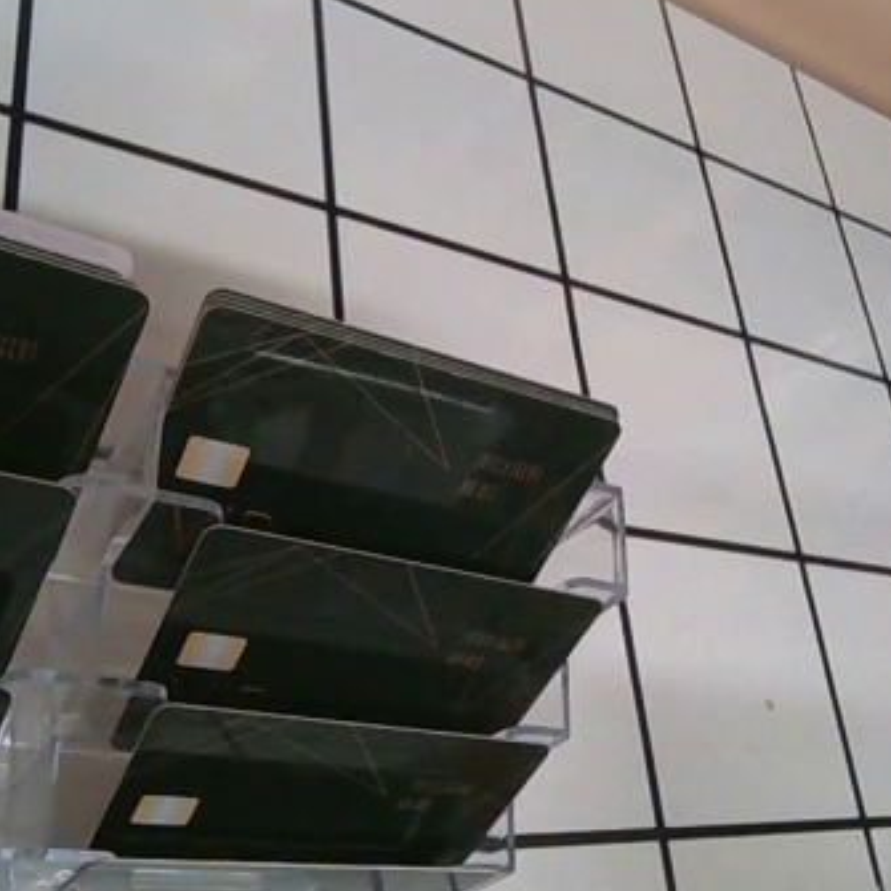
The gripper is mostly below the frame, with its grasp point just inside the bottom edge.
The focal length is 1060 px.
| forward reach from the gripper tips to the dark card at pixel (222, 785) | 3 inches |
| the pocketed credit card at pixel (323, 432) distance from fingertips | 4 inches |
